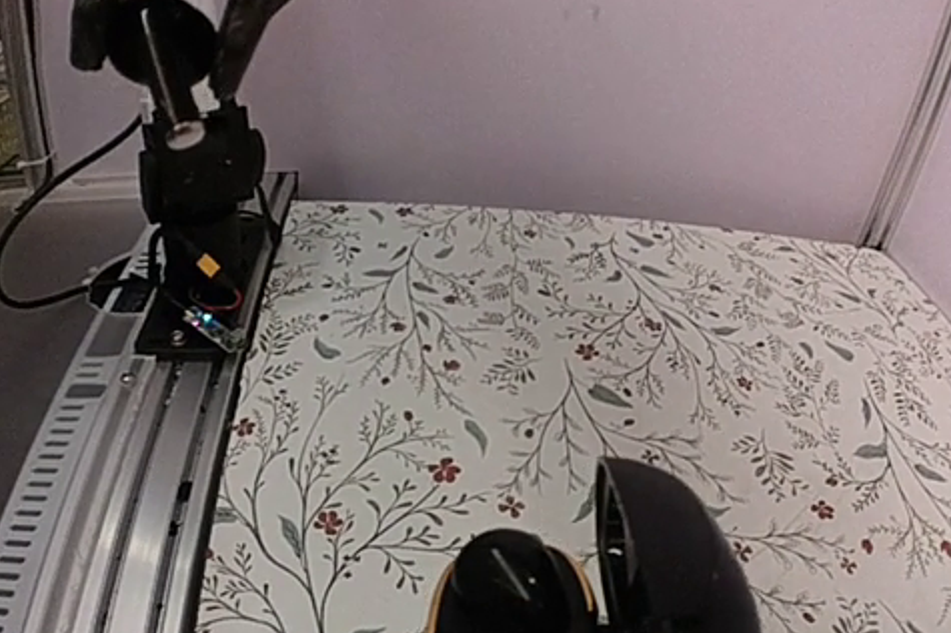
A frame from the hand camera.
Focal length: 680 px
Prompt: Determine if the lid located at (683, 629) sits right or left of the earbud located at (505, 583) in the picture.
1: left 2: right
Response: 2

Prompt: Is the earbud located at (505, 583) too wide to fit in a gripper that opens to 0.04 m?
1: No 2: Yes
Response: 1

